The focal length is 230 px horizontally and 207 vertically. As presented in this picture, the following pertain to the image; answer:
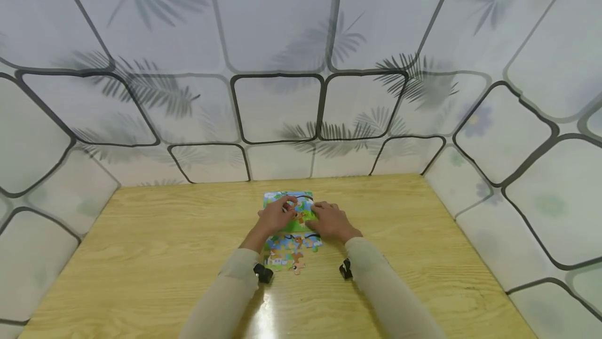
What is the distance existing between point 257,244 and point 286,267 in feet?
0.38

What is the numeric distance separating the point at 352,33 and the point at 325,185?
1.500ft

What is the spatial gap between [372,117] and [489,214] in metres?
0.38

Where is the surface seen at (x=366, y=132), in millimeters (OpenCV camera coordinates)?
(177, -108, 603)

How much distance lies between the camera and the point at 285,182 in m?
0.73

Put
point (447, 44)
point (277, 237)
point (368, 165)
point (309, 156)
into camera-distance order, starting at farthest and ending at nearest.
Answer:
point (368, 165), point (309, 156), point (277, 237), point (447, 44)

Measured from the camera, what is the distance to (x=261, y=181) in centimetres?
73.0

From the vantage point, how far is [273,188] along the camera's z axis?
703mm

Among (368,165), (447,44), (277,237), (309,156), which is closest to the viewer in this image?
(447,44)

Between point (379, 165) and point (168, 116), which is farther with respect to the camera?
point (379, 165)

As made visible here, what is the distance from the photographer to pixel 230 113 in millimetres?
509

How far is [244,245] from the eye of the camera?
1.510ft

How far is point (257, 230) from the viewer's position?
1.576ft

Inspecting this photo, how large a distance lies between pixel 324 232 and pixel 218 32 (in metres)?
0.49

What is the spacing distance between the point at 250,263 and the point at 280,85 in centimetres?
40.1

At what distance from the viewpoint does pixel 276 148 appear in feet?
2.01

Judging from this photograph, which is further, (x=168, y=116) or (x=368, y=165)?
(x=368, y=165)

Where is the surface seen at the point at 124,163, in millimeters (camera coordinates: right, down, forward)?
(-469, -18, 602)

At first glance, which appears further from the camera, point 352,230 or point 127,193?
point 127,193

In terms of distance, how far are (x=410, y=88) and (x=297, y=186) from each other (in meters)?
0.42

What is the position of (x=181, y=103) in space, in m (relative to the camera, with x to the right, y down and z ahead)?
(-0.250, -0.153, 0.477)

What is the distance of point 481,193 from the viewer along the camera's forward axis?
555 millimetres

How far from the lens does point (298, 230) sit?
0.60 m
